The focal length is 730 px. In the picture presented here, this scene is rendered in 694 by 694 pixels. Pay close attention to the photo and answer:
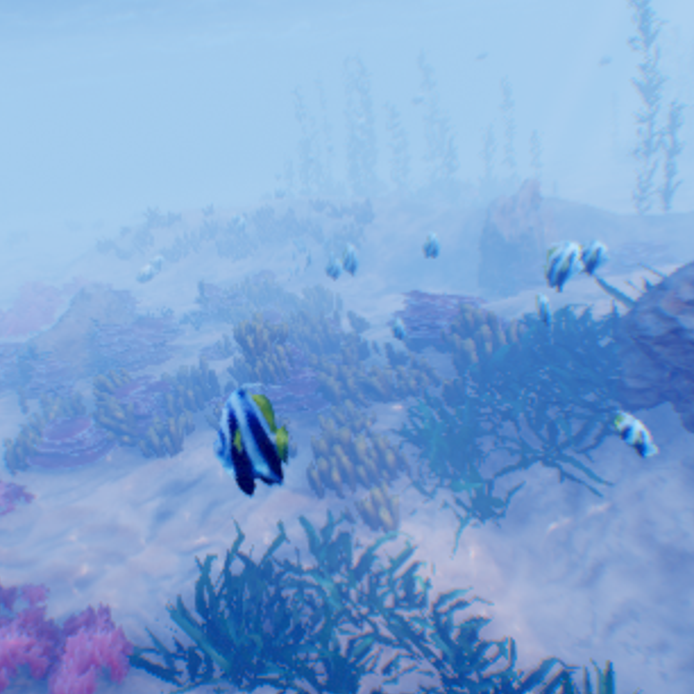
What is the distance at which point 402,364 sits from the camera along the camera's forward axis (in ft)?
47.7

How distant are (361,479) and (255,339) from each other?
133 inches

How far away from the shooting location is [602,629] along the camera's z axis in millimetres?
8728

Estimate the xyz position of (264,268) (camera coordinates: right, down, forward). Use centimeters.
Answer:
(-335, -293, 2770)

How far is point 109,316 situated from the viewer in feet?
65.2

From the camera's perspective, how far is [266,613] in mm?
8826

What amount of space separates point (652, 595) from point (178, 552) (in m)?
6.08

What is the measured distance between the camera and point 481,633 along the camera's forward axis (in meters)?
8.69

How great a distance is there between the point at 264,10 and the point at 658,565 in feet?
167

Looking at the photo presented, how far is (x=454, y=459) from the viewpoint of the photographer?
36.0ft

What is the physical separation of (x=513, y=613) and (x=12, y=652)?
19.1 ft

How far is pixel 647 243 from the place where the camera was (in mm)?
21398

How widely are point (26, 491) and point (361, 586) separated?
6688mm

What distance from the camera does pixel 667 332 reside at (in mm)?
8846

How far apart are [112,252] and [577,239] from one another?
19.3 meters

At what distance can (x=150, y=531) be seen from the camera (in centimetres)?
1082

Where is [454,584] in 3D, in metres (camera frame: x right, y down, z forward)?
(1.28, 3.01, 9.39)

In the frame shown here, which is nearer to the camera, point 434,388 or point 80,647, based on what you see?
point 80,647

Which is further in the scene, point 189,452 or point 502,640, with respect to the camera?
point 189,452

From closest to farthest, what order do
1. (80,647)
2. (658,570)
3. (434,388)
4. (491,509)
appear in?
(80,647) → (658,570) → (491,509) → (434,388)

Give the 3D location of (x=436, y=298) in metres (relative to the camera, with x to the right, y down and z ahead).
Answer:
(1.53, -0.86, 13.98)

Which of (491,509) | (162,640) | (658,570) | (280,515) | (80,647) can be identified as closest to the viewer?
(80,647)
